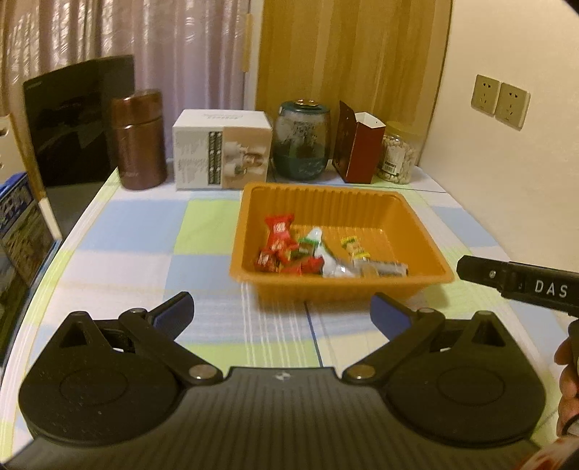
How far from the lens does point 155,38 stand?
3.329 ft

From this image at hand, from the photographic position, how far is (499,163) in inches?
17.73

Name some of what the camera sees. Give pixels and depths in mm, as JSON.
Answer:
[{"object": "snacks", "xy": [311, 251], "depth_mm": 371}, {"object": "orange tray", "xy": [427, 250], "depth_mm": 342}]

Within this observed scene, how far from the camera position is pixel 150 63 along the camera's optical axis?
3.564 feet

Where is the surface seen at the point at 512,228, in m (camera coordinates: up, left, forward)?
(0.002, -0.495, 0.428)

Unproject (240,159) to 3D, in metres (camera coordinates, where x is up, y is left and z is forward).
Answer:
(0.131, 0.080, 0.497)

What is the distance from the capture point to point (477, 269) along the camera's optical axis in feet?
0.510

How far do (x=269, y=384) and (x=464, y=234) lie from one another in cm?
57.8

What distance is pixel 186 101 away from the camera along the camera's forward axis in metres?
1.264

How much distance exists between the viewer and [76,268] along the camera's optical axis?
31.4 cm

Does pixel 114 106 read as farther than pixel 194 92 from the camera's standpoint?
No

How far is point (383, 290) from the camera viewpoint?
0.311 meters

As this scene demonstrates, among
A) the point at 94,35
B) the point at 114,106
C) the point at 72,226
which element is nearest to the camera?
the point at 114,106

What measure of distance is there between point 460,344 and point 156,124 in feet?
1.791

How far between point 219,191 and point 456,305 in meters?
0.468

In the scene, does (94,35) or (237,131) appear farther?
(94,35)

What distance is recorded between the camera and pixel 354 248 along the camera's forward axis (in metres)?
0.402

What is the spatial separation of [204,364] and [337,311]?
0.281 m
